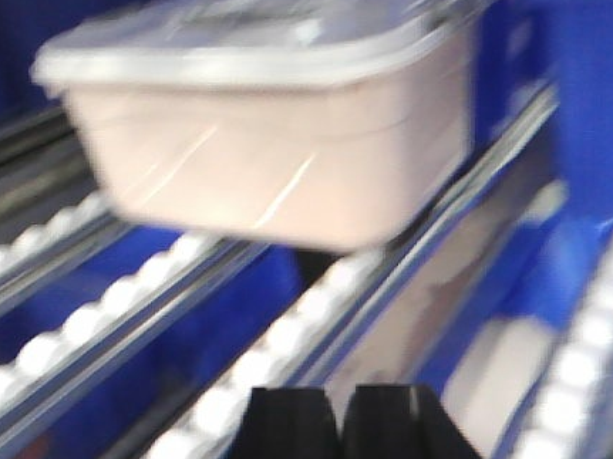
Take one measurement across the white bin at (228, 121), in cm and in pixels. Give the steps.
Actual span: about 30.7 cm
Endpoints: (80, 132), (470, 104)
Apparent span = sqrt((470 - 80)^2 + (132 - 104)^2) = 391 px
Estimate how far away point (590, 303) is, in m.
0.436
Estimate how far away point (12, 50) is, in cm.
89.4
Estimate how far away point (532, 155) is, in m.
0.590
